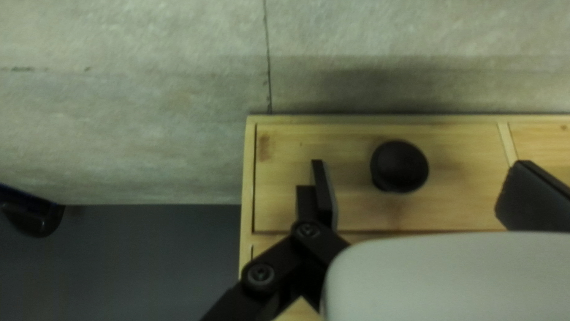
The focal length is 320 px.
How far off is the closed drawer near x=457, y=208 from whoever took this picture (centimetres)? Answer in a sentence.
The closed drawer near x=457, y=208 has a depth from the camera of 18.1 centimetres.

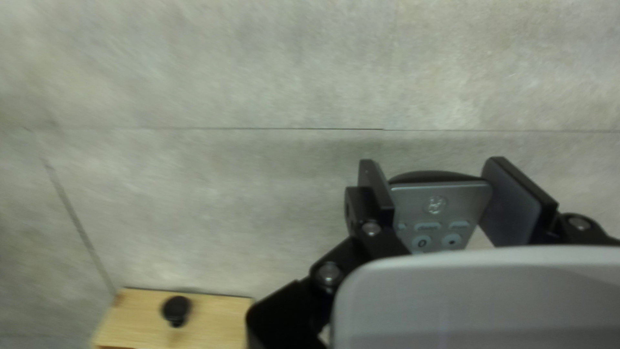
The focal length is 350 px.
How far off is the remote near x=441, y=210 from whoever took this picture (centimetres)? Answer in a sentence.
The remote near x=441, y=210 has a depth from the camera of 16.2 centimetres.

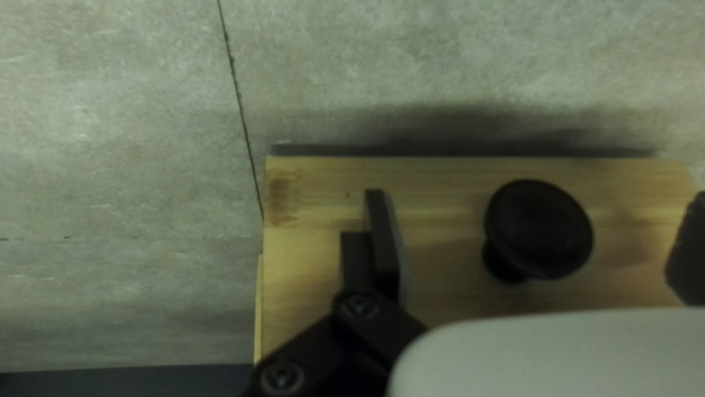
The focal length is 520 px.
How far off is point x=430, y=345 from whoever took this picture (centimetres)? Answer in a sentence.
Point x=430, y=345 has a depth from the camera of 7.9 centimetres.

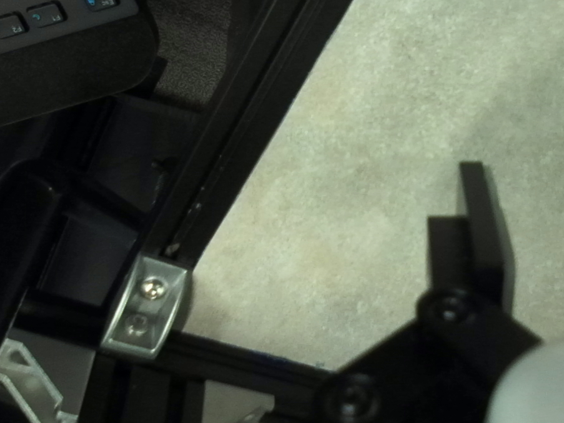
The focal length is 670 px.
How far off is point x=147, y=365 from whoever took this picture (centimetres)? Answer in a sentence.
Point x=147, y=365 has a depth from the camera of 25.4 centimetres.

